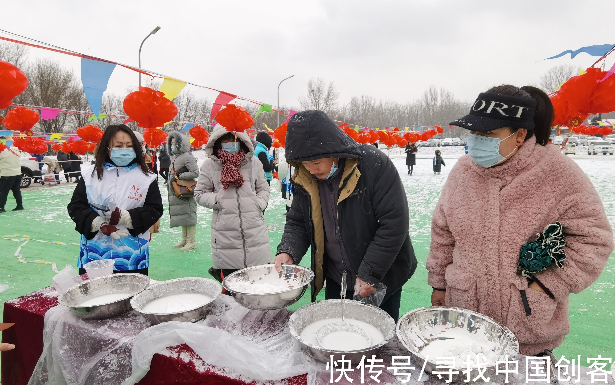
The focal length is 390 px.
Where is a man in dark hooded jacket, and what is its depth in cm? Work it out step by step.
Location: (346, 212)
Edge pixels: (305, 111), (396, 319)
Size in the image = sqrt((396 - 305)^2 + (319 - 111)^2) = 227 px
True size: about 77.3 cm
Distance from the camera = focal length * true size / size in the image = 390 * 77.3 / 227 = 132.8 cm
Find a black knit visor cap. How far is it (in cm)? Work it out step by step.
Location: (498, 113)
Edge pixels: (449, 123), (535, 109)
Size in the image = sqrt((535 - 449)^2 + (123 - 109)^2) = 87 px
True size: about 25.5 cm
Distance from the camera = focal length * true size / size in the image = 390 * 25.5 / 87 = 114.3 cm
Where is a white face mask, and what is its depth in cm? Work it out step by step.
Location: (486, 150)
Edge pixels: (467, 146), (513, 152)
Size in the image = sqrt((513 - 467)^2 + (152 - 146)^2) = 46 px
True size: about 14.2 cm
Distance from the camera = focal length * true size / size in the image = 390 * 14.2 / 46 = 120.4 cm
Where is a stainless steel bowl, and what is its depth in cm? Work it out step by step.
Location: (448, 321)
Edge pixels: (396, 327), (518, 343)
Size in the image = sqrt((518 - 396)^2 + (343 - 327)^2) = 123 px
True size: about 34.5 cm
Distance from the camera = focal length * true size / size in the image = 390 * 34.5 / 123 = 109.4 cm
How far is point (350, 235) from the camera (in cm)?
133.8
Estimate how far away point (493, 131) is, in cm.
116.5
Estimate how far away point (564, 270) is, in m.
1.079
